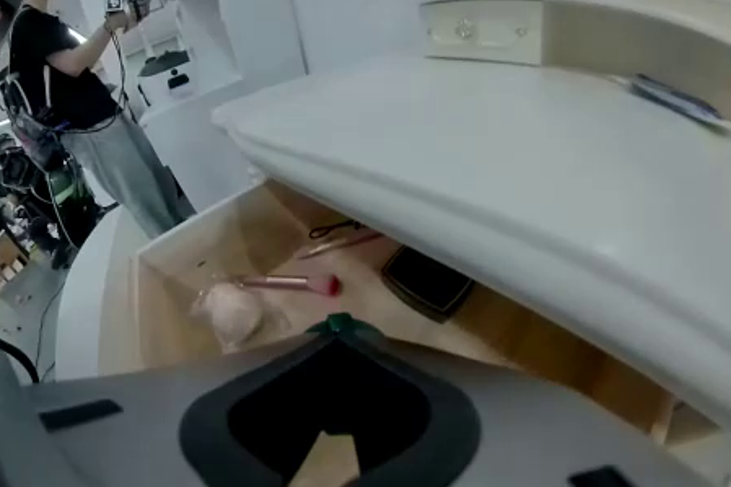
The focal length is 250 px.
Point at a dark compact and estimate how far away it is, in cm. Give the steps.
Position in the image: (427, 280)
Opposite edges: (384, 264), (461, 304)
Size in the image = sqrt((461 - 384)^2 + (304 - 264)^2) = 87 px
Real size ≈ 6.5 cm
Depth = focal length * real size / size in the image = 250 * 6.5 / 87 = 18.7 cm
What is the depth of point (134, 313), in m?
0.14
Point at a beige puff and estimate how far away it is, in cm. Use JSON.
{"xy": [227, 310], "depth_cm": 17.4}
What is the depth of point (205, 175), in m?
0.81
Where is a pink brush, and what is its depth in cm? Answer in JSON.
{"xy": [282, 280], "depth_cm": 21.4}
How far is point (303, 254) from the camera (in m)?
0.24
